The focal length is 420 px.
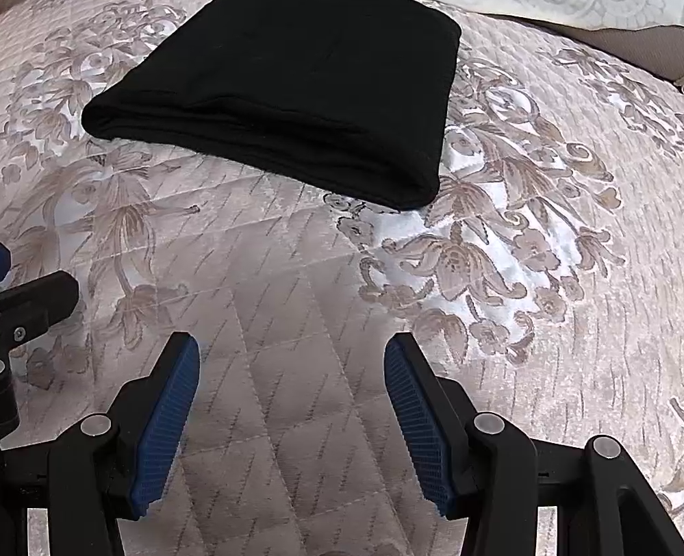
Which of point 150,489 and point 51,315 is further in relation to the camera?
point 51,315

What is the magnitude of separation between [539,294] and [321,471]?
109mm

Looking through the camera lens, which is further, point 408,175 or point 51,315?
point 408,175

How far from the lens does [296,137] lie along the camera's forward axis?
18.4cm

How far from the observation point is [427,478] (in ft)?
0.270

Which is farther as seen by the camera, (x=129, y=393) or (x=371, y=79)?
(x=371, y=79)

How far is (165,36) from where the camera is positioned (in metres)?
0.316

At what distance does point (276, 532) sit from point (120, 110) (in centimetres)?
22.2

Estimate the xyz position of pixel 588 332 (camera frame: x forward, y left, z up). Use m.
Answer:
(0.153, -0.103, -0.025)

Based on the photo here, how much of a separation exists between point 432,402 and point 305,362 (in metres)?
0.061

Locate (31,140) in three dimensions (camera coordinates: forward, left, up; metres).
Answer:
(0.220, 0.212, 0.091)

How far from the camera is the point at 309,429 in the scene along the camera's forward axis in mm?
128

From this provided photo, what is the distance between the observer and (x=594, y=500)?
5.9 cm

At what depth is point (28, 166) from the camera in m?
0.203

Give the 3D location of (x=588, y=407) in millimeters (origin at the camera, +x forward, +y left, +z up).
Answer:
(135, -95, -51)

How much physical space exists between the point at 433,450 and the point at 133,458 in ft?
0.196

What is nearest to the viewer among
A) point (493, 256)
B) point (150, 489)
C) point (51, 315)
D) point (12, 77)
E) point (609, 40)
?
point (150, 489)

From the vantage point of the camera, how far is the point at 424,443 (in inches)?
3.41

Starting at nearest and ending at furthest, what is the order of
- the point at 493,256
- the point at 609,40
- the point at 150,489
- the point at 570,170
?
the point at 150,489, the point at 493,256, the point at 570,170, the point at 609,40

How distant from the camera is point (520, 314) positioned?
156 millimetres

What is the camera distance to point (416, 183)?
173mm

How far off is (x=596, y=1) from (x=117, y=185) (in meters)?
0.450

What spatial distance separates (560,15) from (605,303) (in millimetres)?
330
